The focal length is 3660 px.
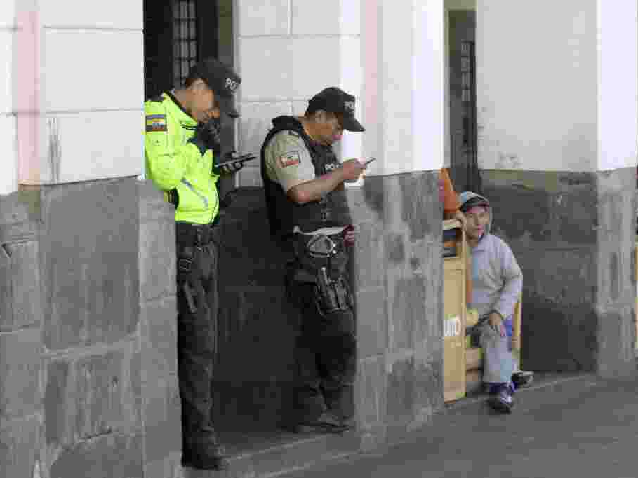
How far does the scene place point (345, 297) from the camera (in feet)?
60.8

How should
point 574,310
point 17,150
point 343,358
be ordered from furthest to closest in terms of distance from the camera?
point 574,310, point 343,358, point 17,150

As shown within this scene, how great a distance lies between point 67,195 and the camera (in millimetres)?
14899

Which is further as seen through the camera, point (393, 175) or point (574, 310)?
point (574, 310)

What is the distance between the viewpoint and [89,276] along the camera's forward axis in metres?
15.2

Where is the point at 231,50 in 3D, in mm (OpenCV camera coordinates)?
(-708, -1521, 29516)

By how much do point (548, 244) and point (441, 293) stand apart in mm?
3286

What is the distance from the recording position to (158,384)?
16328mm

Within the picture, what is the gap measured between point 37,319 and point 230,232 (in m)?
4.67

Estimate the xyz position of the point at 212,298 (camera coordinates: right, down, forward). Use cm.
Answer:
(-50, 28, 1720)

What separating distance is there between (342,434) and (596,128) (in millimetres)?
5152

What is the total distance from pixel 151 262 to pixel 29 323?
5.84ft

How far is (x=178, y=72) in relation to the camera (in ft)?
96.6

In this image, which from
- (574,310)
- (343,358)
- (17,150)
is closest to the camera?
(17,150)

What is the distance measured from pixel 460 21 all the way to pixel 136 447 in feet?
75.7

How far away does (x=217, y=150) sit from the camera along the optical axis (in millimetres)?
17156

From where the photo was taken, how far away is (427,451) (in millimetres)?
19453

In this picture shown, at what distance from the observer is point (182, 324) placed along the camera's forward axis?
16.9 m

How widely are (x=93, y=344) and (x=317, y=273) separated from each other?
10.6ft

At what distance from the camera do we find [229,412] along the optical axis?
764 inches

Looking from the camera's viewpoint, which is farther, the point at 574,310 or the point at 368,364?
the point at 574,310

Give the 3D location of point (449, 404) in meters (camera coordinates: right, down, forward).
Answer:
(0.77, 0.98, 21.62)

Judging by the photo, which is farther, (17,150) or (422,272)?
(422,272)
